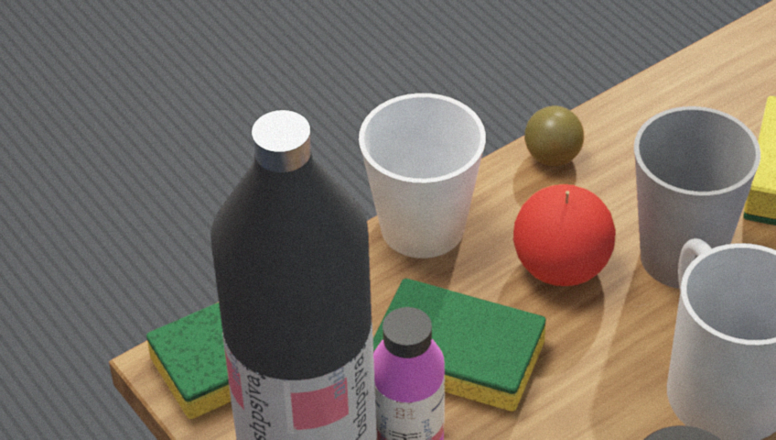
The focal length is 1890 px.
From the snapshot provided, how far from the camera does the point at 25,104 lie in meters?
2.52

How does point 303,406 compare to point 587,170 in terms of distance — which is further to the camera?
point 587,170

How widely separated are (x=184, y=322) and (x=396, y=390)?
185mm

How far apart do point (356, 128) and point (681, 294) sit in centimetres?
131.8

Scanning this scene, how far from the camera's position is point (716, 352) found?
1.17m

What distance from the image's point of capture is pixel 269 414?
3.634 feet

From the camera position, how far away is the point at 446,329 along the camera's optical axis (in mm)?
1270

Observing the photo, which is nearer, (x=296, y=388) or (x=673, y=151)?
(x=296, y=388)

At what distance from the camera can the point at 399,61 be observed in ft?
8.41

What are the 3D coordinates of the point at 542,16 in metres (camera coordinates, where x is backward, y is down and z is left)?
(-2.622, -0.281, -0.214)

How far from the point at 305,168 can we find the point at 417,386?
21.8cm

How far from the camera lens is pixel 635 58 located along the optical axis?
2561 mm

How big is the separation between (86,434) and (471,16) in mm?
846

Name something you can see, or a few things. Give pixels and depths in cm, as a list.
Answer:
- mug [715, 362]: 118.1 cm
- bottle [295, 295]: 102.5 cm

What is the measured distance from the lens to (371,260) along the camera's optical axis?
1.35m

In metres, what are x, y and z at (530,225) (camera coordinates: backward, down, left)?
(-1.293, 0.004, -0.097)

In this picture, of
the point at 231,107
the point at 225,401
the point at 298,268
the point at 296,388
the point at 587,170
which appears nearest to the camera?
the point at 298,268

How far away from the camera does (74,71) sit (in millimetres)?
2564
